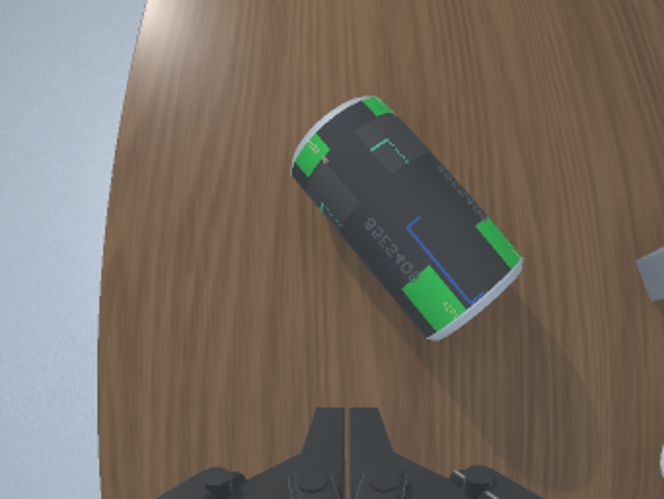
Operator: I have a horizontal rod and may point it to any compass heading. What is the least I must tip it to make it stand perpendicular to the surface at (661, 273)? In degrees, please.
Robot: 0
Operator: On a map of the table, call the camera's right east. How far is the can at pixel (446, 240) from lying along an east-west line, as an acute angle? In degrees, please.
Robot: 51
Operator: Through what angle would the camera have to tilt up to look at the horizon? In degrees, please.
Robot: 77
